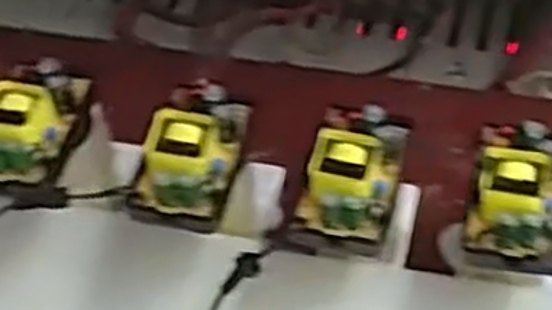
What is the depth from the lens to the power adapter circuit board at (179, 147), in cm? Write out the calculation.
Edge pixels: (216, 84), (168, 223)
Real span across the line of sight ~ 6.5 cm
Apparent span = sqrt((216 - 168)**2 + (223 - 84)**2) = 147 px
Focal length ~ 1030 px
Depth = focal length * real span / apparent span = 1030 * 6.5 / 147 = 45.5 cm
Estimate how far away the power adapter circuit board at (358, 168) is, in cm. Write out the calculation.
Edge pixels: (370, 104), (335, 244)
Real span across the line of sight ~ 6.2 cm
Apparent span = sqrt((370 - 335)**2 + (244 - 104)**2) = 144 px
Depth = focal length * real span / apparent span = 1030 * 6.2 / 144 = 44.3 cm
